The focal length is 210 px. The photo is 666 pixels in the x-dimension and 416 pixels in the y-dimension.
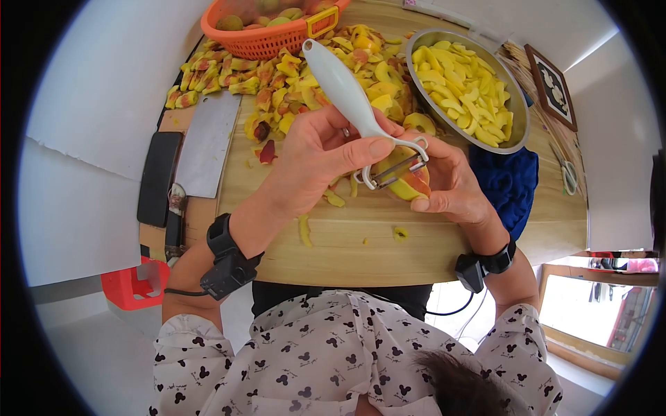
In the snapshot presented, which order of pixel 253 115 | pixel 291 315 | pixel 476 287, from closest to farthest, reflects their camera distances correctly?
1. pixel 476 287
2. pixel 253 115
3. pixel 291 315

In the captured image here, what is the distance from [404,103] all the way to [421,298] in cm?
46.0

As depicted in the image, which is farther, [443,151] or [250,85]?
[250,85]

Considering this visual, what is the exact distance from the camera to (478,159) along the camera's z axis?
0.281 meters

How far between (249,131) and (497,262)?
0.395m

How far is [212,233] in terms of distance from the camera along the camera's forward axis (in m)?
0.196

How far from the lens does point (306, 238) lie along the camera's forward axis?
0.912ft

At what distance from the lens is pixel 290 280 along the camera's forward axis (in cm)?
27.1

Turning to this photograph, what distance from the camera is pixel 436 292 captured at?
1041mm

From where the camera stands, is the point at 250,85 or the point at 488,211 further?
the point at 250,85

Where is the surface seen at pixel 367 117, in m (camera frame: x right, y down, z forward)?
(0.019, -0.065, 0.154)

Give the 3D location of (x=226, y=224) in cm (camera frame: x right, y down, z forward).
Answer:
(-12.0, 2.2, 19.5)

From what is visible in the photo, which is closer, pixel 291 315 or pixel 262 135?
pixel 262 135

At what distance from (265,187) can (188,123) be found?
9.93 inches

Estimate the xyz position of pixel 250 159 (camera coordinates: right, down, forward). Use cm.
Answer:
(-13.3, -6.2, 28.3)

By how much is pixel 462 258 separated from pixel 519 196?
15.1 centimetres

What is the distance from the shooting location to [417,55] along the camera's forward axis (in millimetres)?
258

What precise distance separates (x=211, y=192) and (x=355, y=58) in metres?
0.271

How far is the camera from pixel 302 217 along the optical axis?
280mm

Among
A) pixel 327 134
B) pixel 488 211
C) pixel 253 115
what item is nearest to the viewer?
pixel 327 134

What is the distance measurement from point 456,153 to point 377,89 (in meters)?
0.135

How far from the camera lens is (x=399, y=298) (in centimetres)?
45.2

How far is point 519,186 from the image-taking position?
0.257 metres
